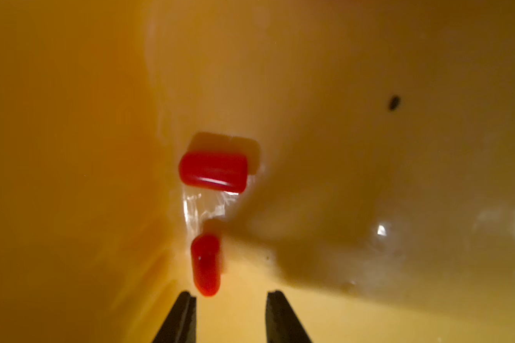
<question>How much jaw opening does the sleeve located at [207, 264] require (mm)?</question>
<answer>12 millimetres</answer>
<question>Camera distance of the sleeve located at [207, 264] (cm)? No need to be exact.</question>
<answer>10 centimetres</answer>
